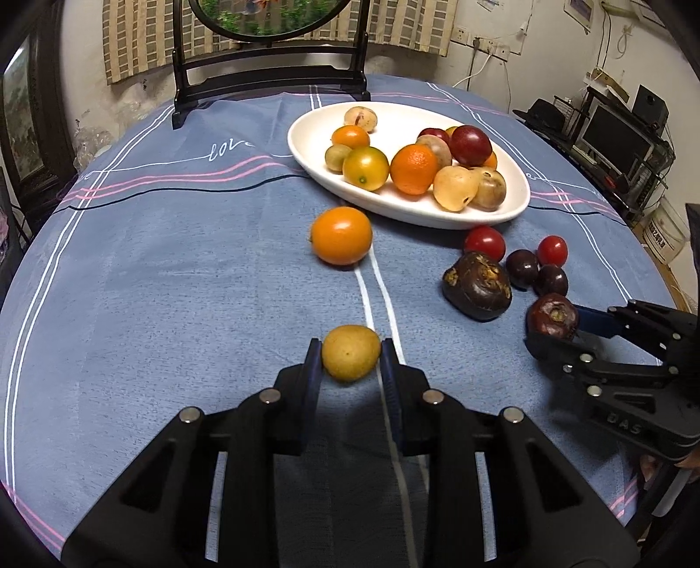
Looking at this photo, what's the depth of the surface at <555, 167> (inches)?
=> The depth is 13.4 inches.
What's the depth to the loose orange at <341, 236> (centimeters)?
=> 15.6 centimeters, roughly.
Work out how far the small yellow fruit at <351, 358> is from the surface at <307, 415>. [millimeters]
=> That's roughly 35 millimeters.
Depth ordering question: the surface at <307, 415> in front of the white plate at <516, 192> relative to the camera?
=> yes
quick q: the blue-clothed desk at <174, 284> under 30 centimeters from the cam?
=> yes
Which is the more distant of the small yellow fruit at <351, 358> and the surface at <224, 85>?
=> The surface at <224, 85>, it's more distant.
